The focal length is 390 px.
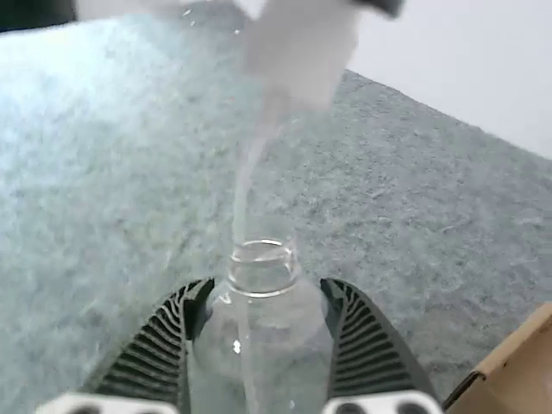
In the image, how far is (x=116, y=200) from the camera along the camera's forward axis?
0.262m

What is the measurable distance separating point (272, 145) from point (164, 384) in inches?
9.97

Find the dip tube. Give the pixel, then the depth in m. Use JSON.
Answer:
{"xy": [245, 186], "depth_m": 0.283}

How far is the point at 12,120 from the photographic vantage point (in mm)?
306

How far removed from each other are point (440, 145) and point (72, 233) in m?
0.298

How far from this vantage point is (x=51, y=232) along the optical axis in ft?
0.784

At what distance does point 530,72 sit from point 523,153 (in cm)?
7.0

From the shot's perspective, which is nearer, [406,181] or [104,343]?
[104,343]

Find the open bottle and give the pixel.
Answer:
(263, 270)

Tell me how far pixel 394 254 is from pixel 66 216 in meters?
0.212

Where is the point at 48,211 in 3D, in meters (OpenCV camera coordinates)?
(-0.150, 0.003, 0.250)

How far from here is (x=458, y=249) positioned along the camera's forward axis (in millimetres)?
264

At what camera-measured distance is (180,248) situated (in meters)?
0.241

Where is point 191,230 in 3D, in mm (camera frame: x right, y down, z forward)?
(-59, 15, 251)

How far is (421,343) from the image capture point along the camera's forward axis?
21.6 cm

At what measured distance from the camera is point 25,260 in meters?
0.224

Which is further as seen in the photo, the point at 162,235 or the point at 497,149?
the point at 497,149

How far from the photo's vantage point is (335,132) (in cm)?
33.9
